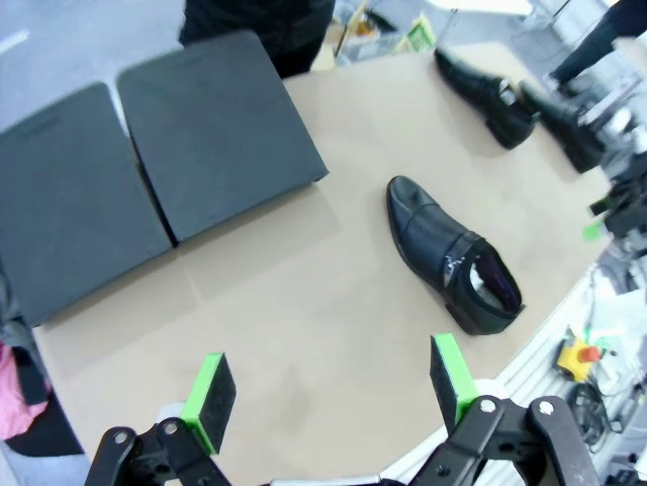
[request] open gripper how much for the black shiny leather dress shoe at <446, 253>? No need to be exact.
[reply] about 10 cm
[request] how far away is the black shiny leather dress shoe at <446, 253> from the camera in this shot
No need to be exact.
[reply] about 47 cm
